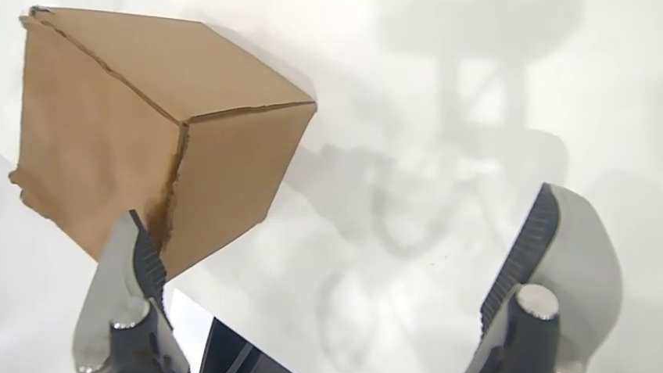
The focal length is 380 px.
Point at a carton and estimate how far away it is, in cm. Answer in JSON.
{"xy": [152, 145], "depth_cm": 10.9}
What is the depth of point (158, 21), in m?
0.16
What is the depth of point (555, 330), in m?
0.07
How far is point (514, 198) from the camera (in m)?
0.15
